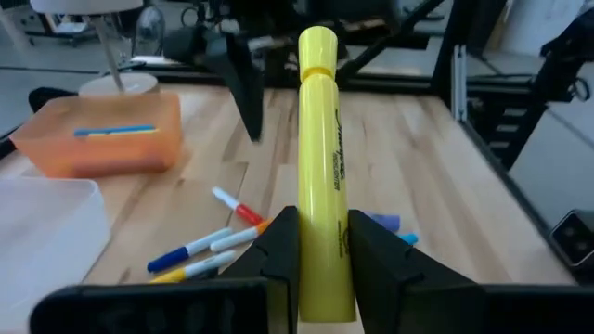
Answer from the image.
estimated depth of the spot at (x=473, y=262) ... 31 centimetres
estimated depth of the spot at (x=481, y=272) ... 30 centimetres
estimated depth of the spot at (x=426, y=133) ... 52 centimetres
estimated depth of the spot at (x=63, y=228) ... 26 centimetres
estimated depth of the spot at (x=442, y=257) ... 32 centimetres
estimated depth of the spot at (x=355, y=128) ... 53 centimetres
